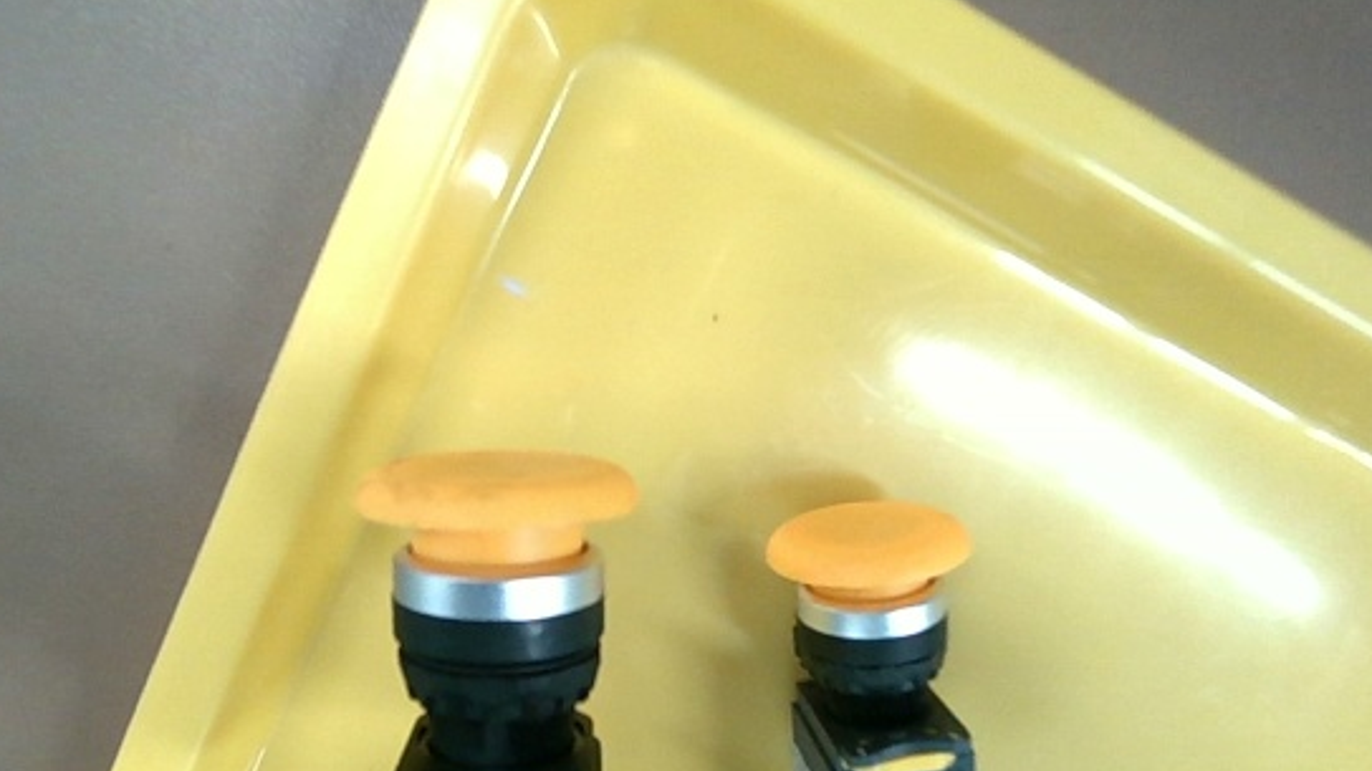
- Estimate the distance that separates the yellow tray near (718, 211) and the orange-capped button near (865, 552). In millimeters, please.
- Best guess: 73 mm.
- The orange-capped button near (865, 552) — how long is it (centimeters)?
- About 3.8 cm.
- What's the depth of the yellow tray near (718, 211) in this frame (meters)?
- The yellow tray near (718, 211) sits about 0.194 m away.
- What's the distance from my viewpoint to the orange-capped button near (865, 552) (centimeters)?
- 18.7 cm.
